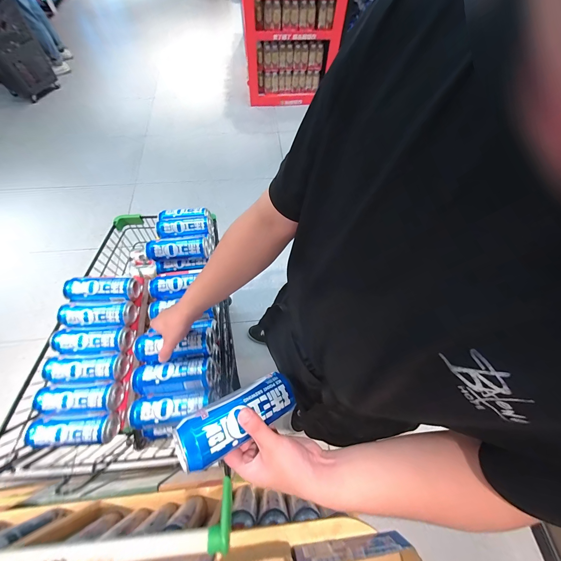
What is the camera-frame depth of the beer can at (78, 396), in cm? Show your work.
Opposite edges: (32, 402), (122, 396)
Real size parallel to the image plane: about 20.9 cm
Apparent size = sqrt((122 - 32)^2 + (402 - 396)^2) = 90 px
Focal length: about 250 px
Depth = focal length * real size / apparent size = 250 * 20.9 / 90 = 58.1 cm
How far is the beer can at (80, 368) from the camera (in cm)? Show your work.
Opposite edges: (41, 371), (129, 366)
Real size parallel to the image plane: about 21.3 cm
Apparent size = sqrt((129 - 41)^2 + (371 - 366)^2) = 88 px
Depth = focal length * real size / apparent size = 250 * 21.3 / 88 = 60.5 cm
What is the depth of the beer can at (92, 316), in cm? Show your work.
Opposite edges: (57, 316), (137, 313)
Real size parallel to the image plane: about 20.8 cm
Apparent size = sqrt((137 - 57)^2 + (316 - 313)^2) = 80 px
Depth = focal length * real size / apparent size = 250 * 20.8 / 80 = 65.0 cm
